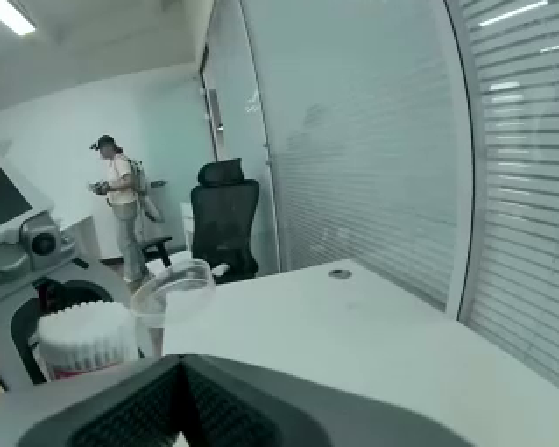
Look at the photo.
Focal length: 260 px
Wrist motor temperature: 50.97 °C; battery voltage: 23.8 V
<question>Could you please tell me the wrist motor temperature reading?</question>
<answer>The wrist motor temperature is 50.97 °C.</answer>
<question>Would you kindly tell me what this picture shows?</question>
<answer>It shows an office with a white desk, a black mesh chair, glass partitions, and a person in a cap standing in the background, with a white ridged cap and a clear round plastic item in the foreground.</answer>
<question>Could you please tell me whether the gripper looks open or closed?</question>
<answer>The gripper's dark fingers at the bottom of the photo appear to be closed or nearly closed.</answer>
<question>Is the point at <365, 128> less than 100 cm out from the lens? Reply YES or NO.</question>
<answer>YES</answer>
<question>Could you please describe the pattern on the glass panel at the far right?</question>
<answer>It has horizontal stripes running across it.</answer>
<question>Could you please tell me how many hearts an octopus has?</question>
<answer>An octopus has three hearts.</answer>
